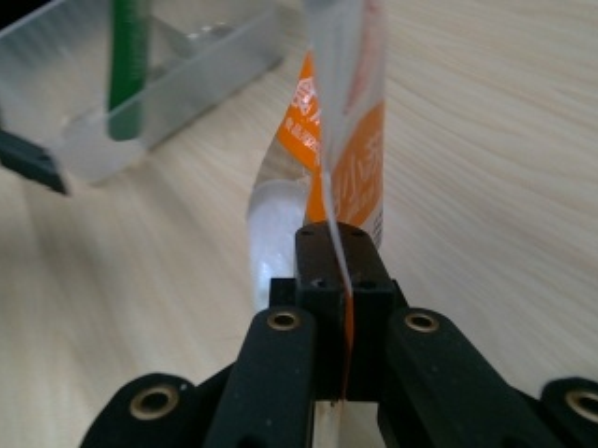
Prompt: What distance separates point 122,101 from the camera?
A. 297 millimetres
B. 904 millimetres
C. 519 millimetres
Response: A

Prompt: What distance separates point 305,295 from the camera?
A. 255 millimetres
B. 141 millimetres
C. 78 millimetres
D. 43 millimetres
Response: C

Prompt: What distance separates point 350,308 from the camera?
A. 77 millimetres
B. 19 millimetres
C. 155 millimetres
D. 38 millimetres
Response: A

Prompt: What distance separates point 77,51 from the camera?
A. 775 millimetres
B. 377 millimetres
C. 541 millimetres
D. 263 millimetres
Response: B

Prompt: What distance separates point 51,165 from the camera?
A. 193 millimetres
B. 90 millimetres
C. 42 millimetres
Response: A

Prompt: What distance separates point 501,211 from the camera?
A. 49 millimetres
B. 136 millimetres
C. 81 millimetres
D. 226 millimetres
Response: D

Prompt: In this picture, how far from the camera is point 133,103?
A. 164 millimetres
B. 88 millimetres
C. 304 millimetres
Response: C

Prompt: How much is the distance from point 350,308 to point 501,211?
A. 182 millimetres
B. 367 millimetres
C. 737 millimetres
Response: A

